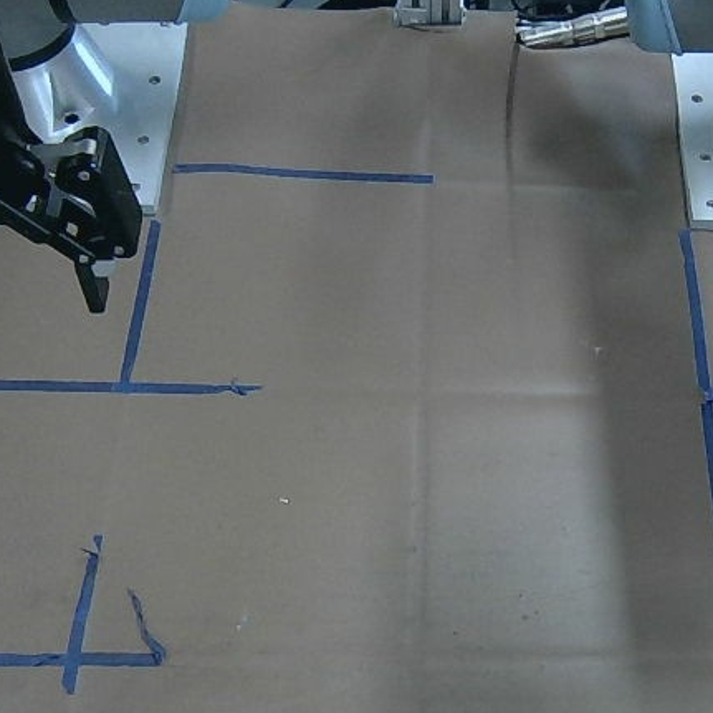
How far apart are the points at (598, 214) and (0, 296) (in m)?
0.539
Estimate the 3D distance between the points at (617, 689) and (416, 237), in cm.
46.1
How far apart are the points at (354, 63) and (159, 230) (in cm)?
28.1
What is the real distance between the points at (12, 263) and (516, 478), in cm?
48.7
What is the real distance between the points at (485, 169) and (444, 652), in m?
0.490
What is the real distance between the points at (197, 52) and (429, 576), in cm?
62.8
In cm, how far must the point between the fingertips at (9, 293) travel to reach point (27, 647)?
33.7
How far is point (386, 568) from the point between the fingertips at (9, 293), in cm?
36.9
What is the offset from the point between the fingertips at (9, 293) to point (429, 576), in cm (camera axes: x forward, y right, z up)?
28.7, 19.9, -17.0
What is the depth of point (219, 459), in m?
0.935
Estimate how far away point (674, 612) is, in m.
0.883
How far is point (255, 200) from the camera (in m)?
1.066
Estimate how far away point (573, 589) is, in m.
0.889
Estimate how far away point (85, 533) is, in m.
0.897
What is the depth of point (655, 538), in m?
0.914
